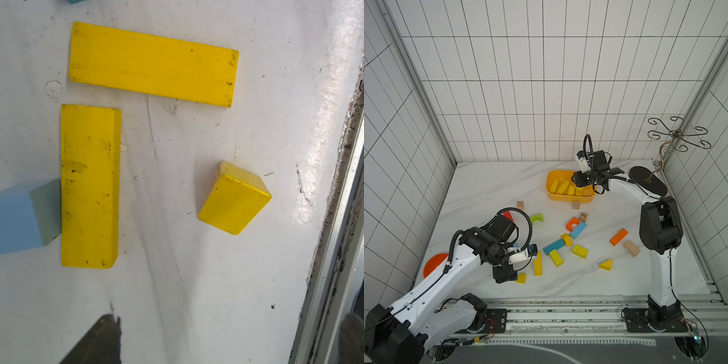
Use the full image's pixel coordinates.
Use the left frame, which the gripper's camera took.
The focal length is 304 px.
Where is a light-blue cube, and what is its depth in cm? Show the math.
Position in the image: (18, 219)
Edges: (16, 186), (29, 249)
Span in pixels = √((29 − 16)² + (249 − 186)²) = 64 px
Real span ≈ 3.2 cm
Distance = focal length × real span ÷ span in pixels = 304 × 3.2 ÷ 64 = 15.2 cm
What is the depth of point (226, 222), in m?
0.17
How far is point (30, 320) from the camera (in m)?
0.20
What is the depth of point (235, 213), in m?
0.17
